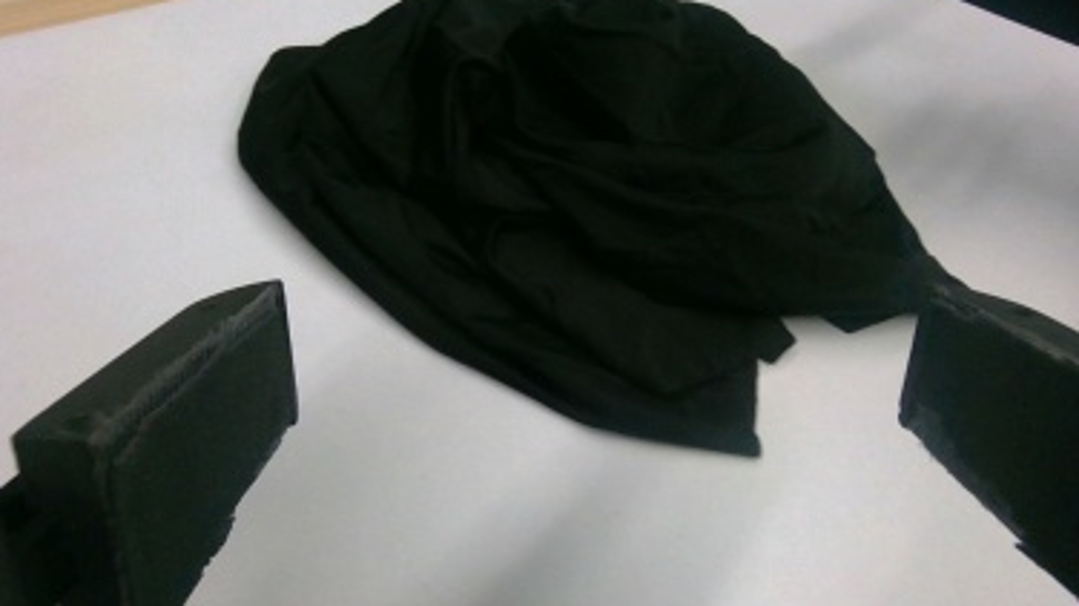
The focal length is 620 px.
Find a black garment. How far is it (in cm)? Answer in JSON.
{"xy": [561, 165], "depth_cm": 21.3}
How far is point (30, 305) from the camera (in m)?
0.19
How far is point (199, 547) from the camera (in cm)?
6.6
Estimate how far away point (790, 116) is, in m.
0.24
